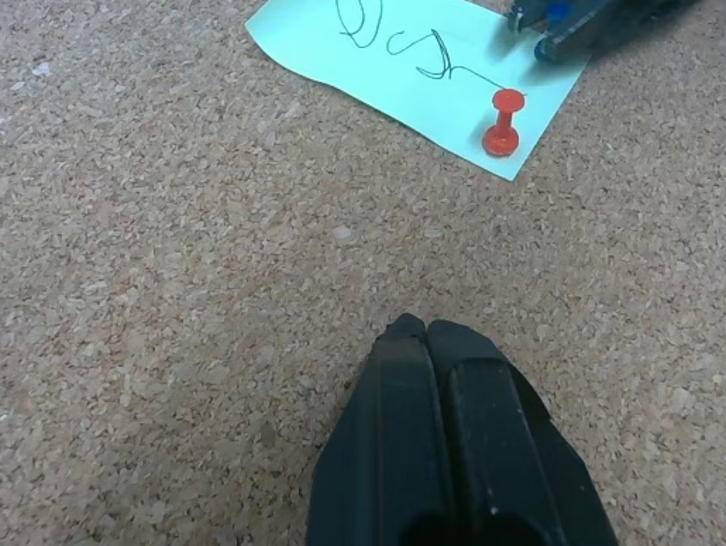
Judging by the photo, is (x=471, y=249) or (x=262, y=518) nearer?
(x=262, y=518)

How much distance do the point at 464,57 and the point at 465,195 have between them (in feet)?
0.144

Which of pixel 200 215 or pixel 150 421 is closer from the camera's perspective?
pixel 150 421

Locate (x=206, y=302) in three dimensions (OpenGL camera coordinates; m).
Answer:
(-0.030, -0.006, -0.108)

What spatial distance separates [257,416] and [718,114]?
13.2 centimetres

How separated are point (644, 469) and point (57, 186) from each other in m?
0.129

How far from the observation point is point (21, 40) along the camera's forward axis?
14.1 cm

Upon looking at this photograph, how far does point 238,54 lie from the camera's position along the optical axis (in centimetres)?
14.1

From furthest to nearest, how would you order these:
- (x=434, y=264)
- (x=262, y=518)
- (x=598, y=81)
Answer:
(x=598, y=81) > (x=434, y=264) > (x=262, y=518)

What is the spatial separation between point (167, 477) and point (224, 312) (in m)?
0.031

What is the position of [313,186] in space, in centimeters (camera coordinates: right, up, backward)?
(-1.1, 1.9, -12.2)

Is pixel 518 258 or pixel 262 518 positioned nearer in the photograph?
pixel 262 518

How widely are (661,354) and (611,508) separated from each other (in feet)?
0.106

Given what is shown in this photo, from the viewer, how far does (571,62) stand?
144mm

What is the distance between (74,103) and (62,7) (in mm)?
35

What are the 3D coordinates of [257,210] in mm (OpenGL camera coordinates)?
(-22, 13, -119)

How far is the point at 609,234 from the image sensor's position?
0.389ft

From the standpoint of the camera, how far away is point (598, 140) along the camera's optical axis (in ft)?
0.432

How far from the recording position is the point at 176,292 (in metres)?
0.109

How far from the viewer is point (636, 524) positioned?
0.091m

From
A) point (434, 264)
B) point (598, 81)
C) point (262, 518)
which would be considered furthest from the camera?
point (598, 81)

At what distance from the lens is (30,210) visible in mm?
117

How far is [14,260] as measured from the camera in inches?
4.37
